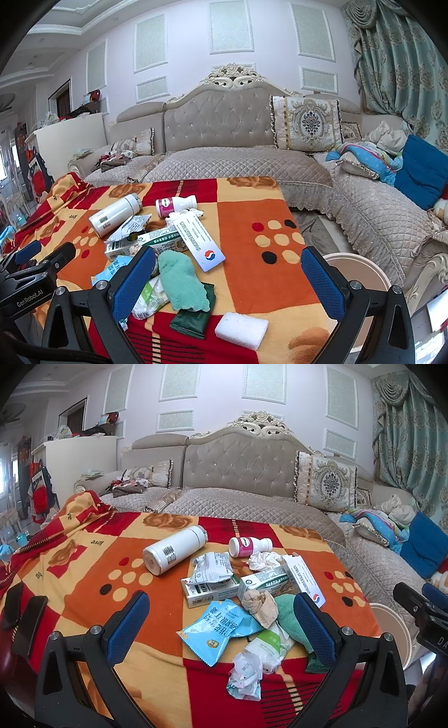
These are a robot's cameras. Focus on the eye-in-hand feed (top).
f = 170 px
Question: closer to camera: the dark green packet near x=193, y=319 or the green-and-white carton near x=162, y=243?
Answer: dark green packet

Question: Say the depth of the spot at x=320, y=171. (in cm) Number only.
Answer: 107.9

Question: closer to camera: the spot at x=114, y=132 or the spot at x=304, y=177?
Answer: spot at x=304, y=177

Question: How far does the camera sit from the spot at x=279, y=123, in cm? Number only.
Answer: 134.5

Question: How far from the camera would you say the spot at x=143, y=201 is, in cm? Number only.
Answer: 53.8

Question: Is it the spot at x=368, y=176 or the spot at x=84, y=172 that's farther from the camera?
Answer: spot at x=84, y=172

